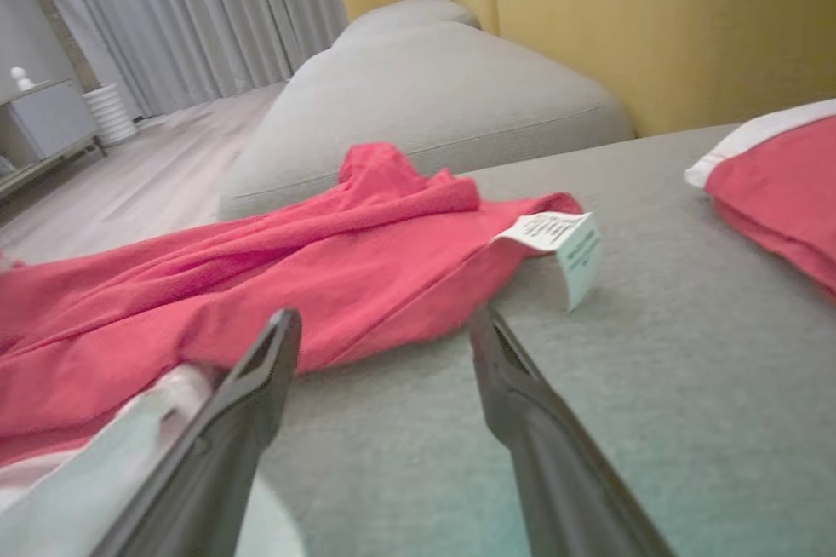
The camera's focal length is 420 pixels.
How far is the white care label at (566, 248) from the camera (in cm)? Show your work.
Actual size ≈ 3.6 cm
Opposite edges: (531, 215), (594, 275)
Size in the image = √((594 − 531)² + (275 − 215)²) = 87 px
Depth = focal length × actual size ÷ size in the image = 420 × 3.6 ÷ 87 = 17.4 cm
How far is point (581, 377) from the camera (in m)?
0.146
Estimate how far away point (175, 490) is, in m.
0.063
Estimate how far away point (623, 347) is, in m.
0.152
